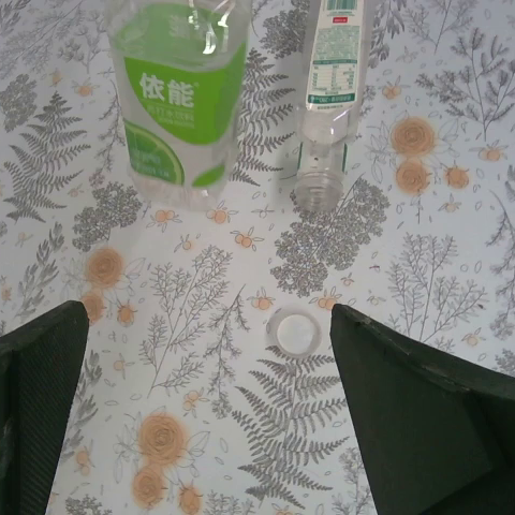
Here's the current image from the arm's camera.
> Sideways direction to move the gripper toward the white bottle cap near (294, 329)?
right
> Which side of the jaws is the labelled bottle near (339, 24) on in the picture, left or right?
right
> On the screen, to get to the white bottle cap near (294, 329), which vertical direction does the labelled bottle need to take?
down
